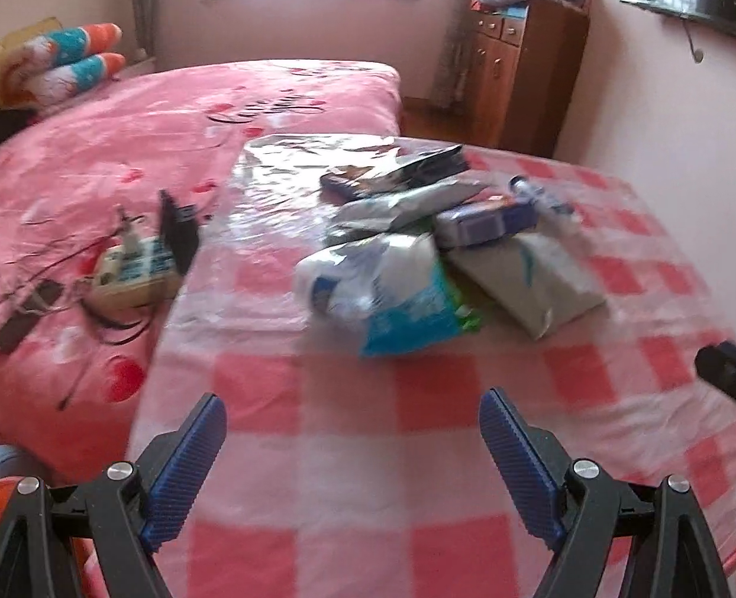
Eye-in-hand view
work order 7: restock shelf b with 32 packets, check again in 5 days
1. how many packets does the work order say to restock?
32 packets
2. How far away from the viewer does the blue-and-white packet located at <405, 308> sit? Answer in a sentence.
I'd estimate 21.7 centimetres.
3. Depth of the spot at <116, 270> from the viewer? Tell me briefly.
Depth: 36.2 centimetres.
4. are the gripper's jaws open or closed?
they're open, with a wide gap between them.
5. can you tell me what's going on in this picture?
a two-jawed gripper is facing a table with a small heap of packets on it, with a bed and a wooden cabinet in the room behind.
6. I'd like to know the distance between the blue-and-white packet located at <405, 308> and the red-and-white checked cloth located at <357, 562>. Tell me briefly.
Around 14.6 centimetres, point to point.
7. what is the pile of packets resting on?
a checked tablecloth
